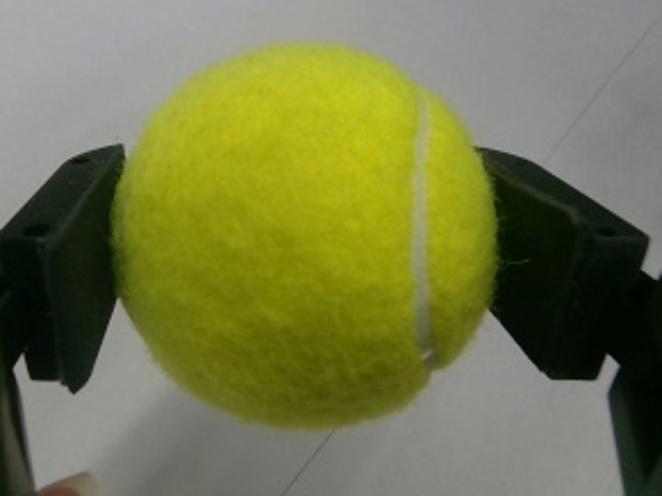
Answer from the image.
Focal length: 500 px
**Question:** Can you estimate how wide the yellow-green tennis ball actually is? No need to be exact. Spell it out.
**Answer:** Seven centimetres.

